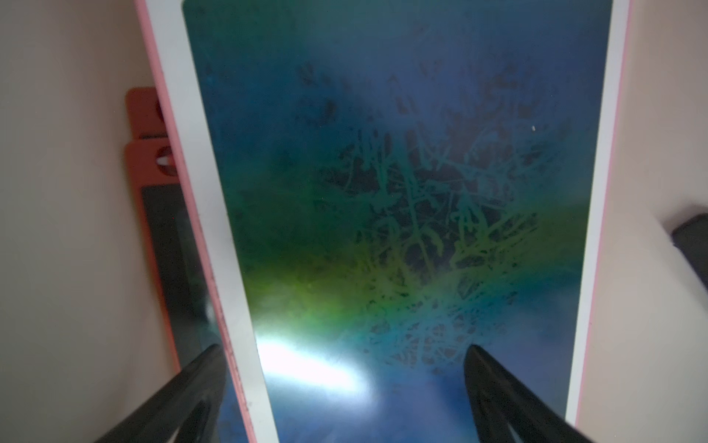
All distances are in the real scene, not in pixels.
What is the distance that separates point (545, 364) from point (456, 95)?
16.5 cm

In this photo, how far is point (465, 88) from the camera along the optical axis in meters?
0.110

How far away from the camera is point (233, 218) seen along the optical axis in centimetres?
9.6

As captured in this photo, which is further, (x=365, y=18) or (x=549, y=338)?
(x=549, y=338)

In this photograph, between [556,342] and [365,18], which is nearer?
[365,18]

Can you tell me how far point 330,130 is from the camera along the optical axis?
0.098 metres

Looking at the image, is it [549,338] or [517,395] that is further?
[549,338]

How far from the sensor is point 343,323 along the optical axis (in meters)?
0.117

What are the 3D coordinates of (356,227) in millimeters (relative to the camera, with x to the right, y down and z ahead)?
(3, 4, 108)

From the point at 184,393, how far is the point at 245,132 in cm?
7.9

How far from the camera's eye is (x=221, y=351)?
89 millimetres

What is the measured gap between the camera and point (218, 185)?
0.304 ft

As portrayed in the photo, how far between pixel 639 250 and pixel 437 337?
0.533 ft

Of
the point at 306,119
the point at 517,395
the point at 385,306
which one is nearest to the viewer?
the point at 517,395

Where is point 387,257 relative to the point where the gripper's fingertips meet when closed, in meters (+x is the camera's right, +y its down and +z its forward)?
(0.018, -0.034, 0.020)

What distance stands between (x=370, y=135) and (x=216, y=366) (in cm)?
9.7

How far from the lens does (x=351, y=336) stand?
0.391 feet

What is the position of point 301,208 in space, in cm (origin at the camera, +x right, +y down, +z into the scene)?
(-1.9, -0.4, 10.2)

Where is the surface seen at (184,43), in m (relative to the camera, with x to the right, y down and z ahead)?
(-0.055, -0.055, 0.083)

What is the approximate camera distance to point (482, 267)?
12.8 cm

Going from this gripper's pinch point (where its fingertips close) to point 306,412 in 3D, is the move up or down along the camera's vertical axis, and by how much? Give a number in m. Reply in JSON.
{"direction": "down", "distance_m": 0.044}

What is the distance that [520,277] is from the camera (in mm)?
135

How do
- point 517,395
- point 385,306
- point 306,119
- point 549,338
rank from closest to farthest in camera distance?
1. point 517,395
2. point 306,119
3. point 385,306
4. point 549,338

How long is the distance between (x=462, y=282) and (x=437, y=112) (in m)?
0.079

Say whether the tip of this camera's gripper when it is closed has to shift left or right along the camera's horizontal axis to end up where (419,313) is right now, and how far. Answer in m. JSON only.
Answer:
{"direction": "right", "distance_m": 0.035}

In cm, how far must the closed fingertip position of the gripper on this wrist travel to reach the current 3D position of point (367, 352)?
3.2
